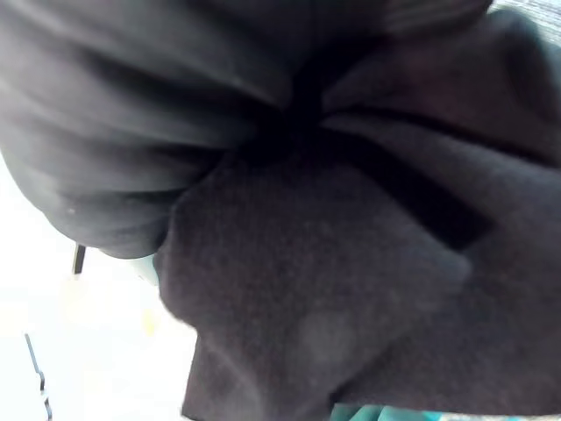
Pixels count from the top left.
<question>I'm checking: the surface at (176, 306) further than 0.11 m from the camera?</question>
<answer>nope</answer>
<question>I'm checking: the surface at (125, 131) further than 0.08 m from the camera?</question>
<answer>nope</answer>
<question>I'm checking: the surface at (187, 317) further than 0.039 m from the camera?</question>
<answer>yep</answer>
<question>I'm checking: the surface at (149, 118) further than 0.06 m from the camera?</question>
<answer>nope</answer>
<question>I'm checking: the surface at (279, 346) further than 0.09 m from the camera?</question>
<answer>nope</answer>
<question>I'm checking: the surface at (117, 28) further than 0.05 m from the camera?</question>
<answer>nope</answer>
